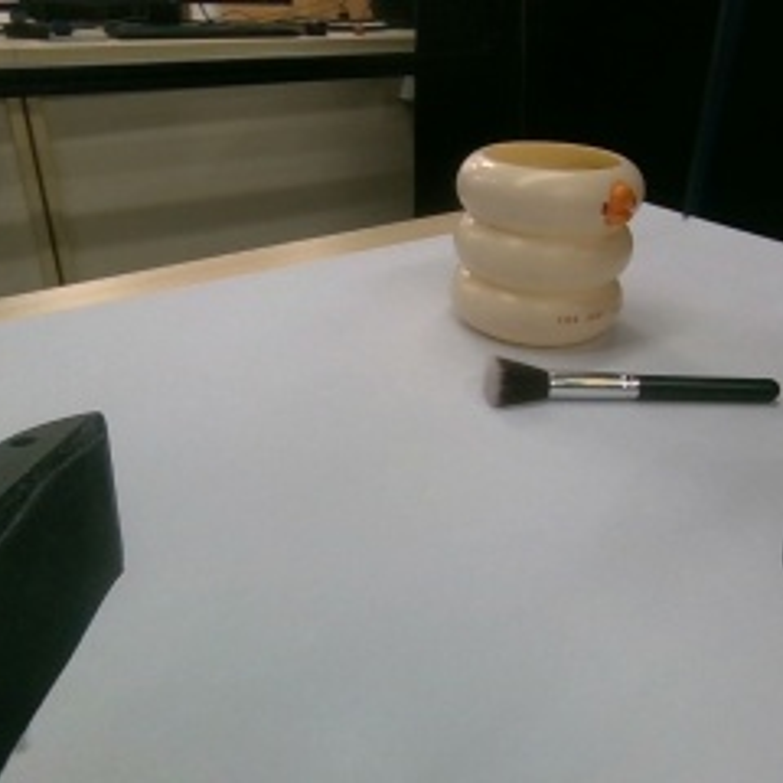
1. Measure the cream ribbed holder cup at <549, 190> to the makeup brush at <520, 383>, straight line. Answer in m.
0.100
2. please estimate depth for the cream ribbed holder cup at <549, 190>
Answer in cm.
35.8
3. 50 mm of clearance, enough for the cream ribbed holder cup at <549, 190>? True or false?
false
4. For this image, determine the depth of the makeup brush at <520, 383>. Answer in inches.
13.7
